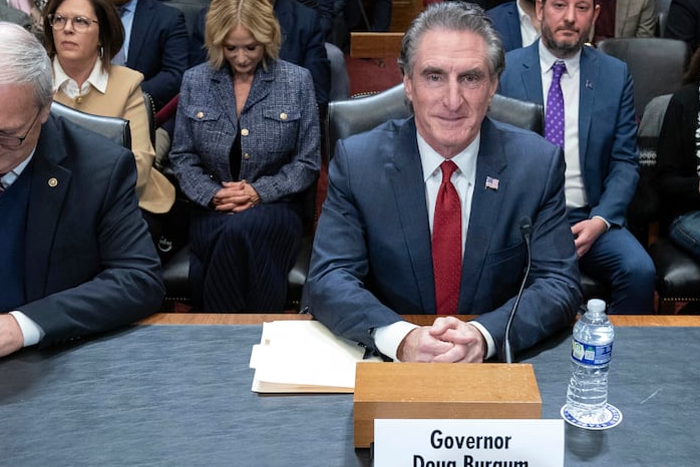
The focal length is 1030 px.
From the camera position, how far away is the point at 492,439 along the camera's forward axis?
61.5 inches

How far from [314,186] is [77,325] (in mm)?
1589

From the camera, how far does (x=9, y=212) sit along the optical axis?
234 cm

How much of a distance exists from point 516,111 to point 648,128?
0.91 metres

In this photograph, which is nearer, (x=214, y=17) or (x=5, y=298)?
(x=5, y=298)

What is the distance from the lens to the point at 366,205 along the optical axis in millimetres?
2398

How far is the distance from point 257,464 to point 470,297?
904mm

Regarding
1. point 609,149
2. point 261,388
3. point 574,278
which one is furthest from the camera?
point 609,149

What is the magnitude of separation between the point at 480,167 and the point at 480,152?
4 centimetres

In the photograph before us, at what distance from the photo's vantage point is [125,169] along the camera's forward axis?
7.94ft

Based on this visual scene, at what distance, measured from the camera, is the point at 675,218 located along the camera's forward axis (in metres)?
3.44

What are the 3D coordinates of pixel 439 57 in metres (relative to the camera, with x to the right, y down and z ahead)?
(0.20, -0.38, 2.33)

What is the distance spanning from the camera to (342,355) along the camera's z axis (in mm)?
2025

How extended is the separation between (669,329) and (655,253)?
48.2 inches

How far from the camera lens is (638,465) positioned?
5.28 ft

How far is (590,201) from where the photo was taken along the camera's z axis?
3.42 meters

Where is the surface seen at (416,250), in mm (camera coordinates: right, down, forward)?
(155, 40, 2370)

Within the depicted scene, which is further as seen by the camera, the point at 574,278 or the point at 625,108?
the point at 625,108

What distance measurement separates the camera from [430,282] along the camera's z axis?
238 centimetres

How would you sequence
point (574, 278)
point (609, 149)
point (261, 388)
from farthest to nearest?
point (609, 149) > point (574, 278) > point (261, 388)

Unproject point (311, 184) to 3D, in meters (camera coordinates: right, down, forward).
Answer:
(-0.13, -0.16, 3.57)

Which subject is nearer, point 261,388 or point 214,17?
point 261,388

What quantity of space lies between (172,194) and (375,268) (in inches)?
52.7
